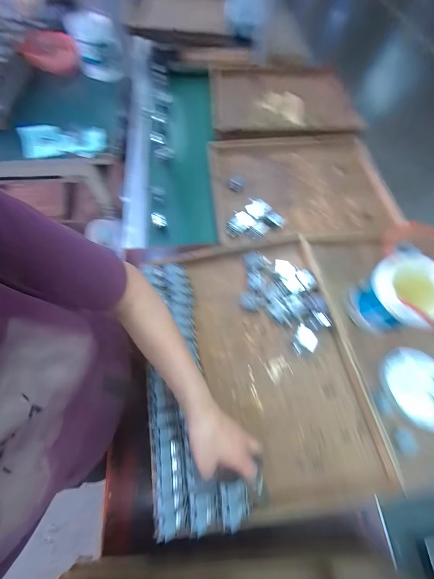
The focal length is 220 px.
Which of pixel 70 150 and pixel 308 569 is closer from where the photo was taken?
pixel 308 569

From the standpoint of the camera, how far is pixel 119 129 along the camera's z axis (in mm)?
912

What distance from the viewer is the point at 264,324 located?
473 mm

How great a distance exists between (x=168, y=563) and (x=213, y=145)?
933 millimetres

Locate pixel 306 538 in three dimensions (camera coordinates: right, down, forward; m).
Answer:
(0.154, 0.431, 0.387)

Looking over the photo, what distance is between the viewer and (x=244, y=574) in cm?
31.6

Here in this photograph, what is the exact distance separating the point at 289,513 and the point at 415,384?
0.330m

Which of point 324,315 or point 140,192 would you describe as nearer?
point 324,315

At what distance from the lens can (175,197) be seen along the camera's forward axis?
0.790 metres

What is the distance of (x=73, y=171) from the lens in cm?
70.0

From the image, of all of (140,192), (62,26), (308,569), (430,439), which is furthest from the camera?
(140,192)

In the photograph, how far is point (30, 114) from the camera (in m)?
0.842

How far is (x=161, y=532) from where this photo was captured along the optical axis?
1.088 feet

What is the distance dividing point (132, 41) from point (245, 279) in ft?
2.958

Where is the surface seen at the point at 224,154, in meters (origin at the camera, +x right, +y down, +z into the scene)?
(0.024, -0.428, 0.709)

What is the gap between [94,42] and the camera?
634 mm

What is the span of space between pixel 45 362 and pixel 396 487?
0.509 m

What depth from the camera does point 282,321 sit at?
467 mm

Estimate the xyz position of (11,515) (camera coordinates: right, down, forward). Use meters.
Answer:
(-0.159, 0.175, 0.173)

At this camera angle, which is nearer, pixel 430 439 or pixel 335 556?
pixel 335 556

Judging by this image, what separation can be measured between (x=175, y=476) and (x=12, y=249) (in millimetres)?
407

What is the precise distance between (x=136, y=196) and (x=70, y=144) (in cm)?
34.2

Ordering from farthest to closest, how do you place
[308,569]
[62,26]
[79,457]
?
[62,26] > [79,457] > [308,569]
